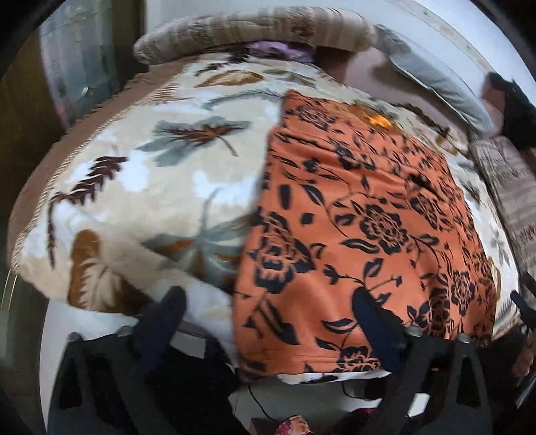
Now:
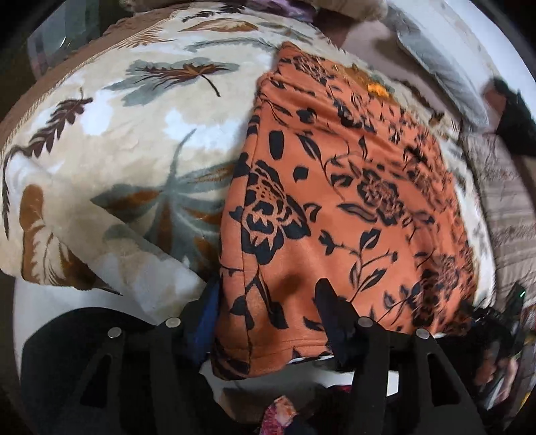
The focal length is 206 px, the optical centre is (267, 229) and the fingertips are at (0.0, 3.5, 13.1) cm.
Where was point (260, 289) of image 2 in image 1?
[274, 311]
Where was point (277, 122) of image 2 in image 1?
[285, 176]
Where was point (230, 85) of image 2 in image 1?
[244, 143]
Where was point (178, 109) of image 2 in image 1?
[202, 170]
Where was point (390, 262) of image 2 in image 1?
[395, 286]
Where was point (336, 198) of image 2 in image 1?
[340, 236]
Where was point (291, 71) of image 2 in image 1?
[295, 123]
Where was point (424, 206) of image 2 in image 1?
[428, 230]
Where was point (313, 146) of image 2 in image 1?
[317, 193]
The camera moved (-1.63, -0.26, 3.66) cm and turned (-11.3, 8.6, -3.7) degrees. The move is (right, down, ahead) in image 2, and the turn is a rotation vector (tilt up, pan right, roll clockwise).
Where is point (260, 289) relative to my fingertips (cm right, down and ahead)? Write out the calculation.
Same point in image 1: (274, 311)
Lens distortion: too large to triangulate
Depth ≈ 10.8 cm
Right of the camera = (x - centre x) * depth / focal length = (260 - 267) * 10.8 / 206 = -0.4 cm
Down from the camera = (y - centre y) * depth / focal length = (289 - 229) * 10.8 / 206 = 3.1 cm
From the fingertips = (right, down, depth) - fingertips = (-0.4, 3.1, 10.8) - (0.0, 3.5, 13.1) = (-0.4, -0.4, -2.3) cm
Would closing now pinch that exact spot? yes
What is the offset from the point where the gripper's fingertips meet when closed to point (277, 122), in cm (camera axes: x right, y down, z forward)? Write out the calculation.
Same point in image 1: (285, 176)
Lens distortion: large, but it mostly cancels out here
Without the rotation = (285, 176) rotated by (11.3, -8.6, 3.7) degrees = (259, 130)
Parallax in x = 259 - 277 = -18 px
Pixels from centre = 259 - 267 = -8 px
Depth = (focal length * move right - pixels from centre * move ahead) / parallax = (206 * (-1.63) - (-8) * 3.66) / (-18) = (-335.78 - (-29.28)) / (-18) = -306.5 / (-18) = 17.0 cm
Right of the camera ≈ 0.9 cm
Down from the camera ≈ -9.8 cm
From the fingertips = (right, down, depth) - fingertips = (0.9, -9.8, 17.0) - (0.0, 3.5, 13.1) = (0.9, -13.3, 3.9) cm
Would closing now pinch that exact spot? no
